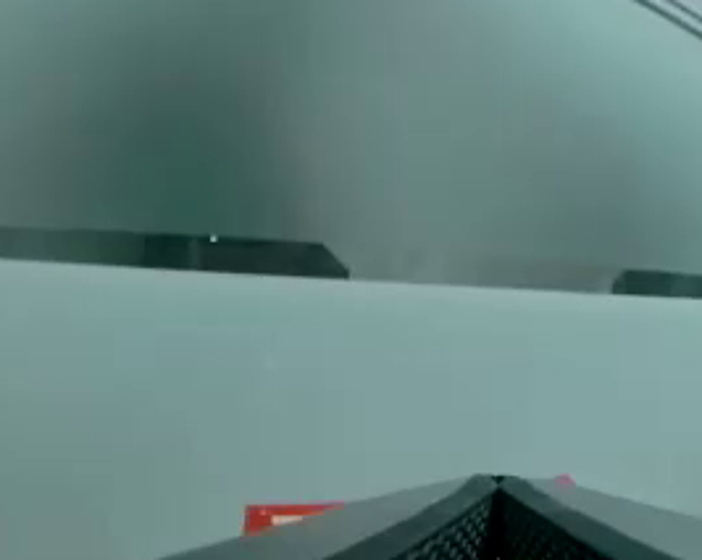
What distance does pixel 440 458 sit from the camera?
1.617ft

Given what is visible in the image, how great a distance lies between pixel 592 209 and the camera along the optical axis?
1.462ft

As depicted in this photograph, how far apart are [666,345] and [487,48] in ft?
1.772

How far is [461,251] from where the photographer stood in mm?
442

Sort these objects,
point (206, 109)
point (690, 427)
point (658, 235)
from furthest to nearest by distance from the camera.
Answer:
point (690, 427) > point (658, 235) > point (206, 109)

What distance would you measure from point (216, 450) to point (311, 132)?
1.195ft

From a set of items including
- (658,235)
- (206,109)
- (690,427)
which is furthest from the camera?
(690,427)

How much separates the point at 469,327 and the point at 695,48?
0.571 m

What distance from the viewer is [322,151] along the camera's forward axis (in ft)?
1.332

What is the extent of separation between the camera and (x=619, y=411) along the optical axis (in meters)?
0.519

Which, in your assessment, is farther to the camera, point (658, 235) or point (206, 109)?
point (658, 235)

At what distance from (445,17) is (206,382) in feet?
1.544

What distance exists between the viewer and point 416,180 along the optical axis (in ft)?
1.378

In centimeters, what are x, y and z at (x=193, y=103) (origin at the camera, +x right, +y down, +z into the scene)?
(-16.0, -16.7, 38.4)

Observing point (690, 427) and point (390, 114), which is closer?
point (390, 114)

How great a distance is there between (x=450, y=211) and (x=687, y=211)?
16.04 inches

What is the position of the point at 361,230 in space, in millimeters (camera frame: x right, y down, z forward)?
(10, -53, 426)

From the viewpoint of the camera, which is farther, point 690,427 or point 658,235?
point 690,427

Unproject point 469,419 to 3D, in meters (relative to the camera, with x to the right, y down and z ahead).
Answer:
(0.146, 0.185, 0.486)

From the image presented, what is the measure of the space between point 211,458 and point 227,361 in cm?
12.5

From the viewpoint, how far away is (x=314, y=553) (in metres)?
0.068

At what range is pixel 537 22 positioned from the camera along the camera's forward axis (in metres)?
0.388

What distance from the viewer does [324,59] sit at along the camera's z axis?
1.263ft
